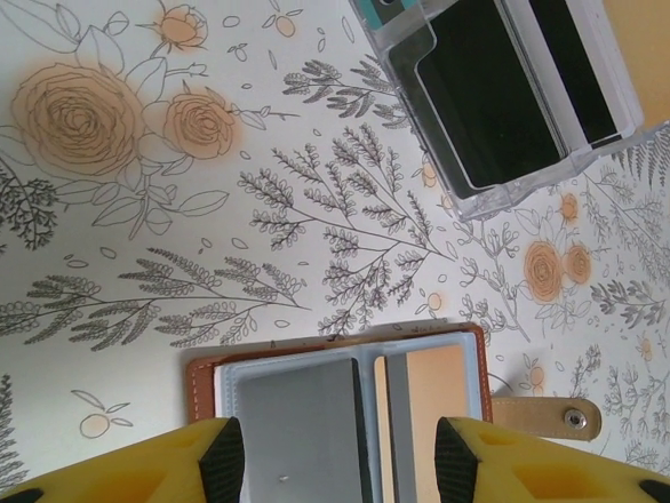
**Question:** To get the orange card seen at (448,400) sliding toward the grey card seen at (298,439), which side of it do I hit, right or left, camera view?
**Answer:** Right

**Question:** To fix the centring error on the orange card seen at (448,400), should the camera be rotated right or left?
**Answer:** Right

